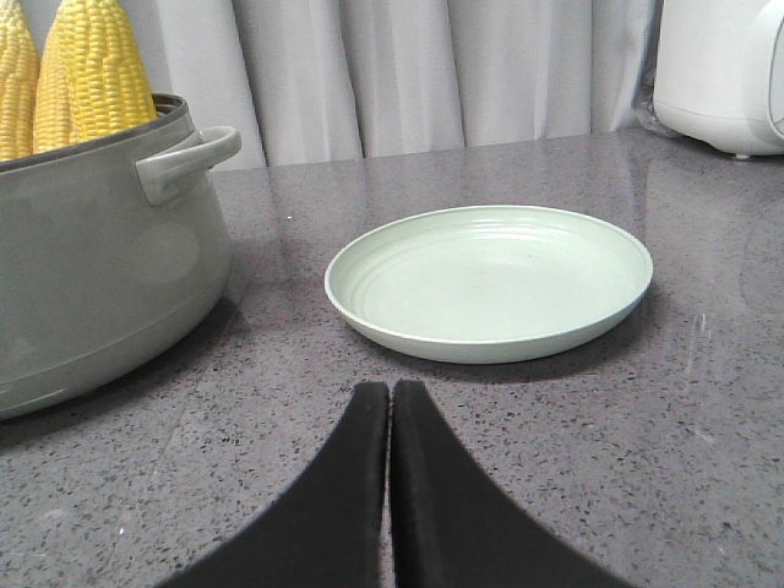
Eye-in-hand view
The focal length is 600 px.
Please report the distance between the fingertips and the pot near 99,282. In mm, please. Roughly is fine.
about 234mm

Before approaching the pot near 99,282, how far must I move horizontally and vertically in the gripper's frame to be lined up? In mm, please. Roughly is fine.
142mm left and 40mm down

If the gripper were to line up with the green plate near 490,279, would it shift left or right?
right

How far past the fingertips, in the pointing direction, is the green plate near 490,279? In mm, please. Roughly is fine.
about 274mm

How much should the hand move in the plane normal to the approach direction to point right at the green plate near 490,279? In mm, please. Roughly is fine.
69mm right and 77mm down

